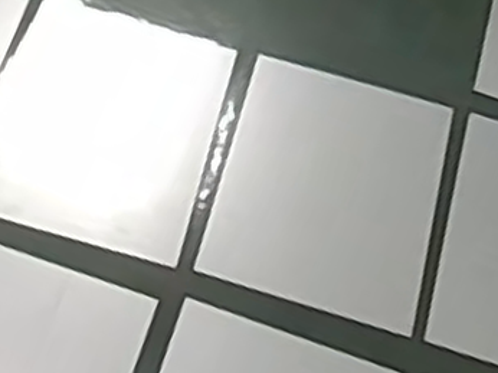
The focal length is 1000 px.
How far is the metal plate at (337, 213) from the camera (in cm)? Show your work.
Endpoints: (367, 84), (302, 305)
True span ≈ 8.7 cm
Span in pixels = √((367 − 302)² + (305 − 84)²) = 230 px
Distance from the camera = focal length × true span / span in pixels = 1000 × 8.7 / 230 = 37.8 cm
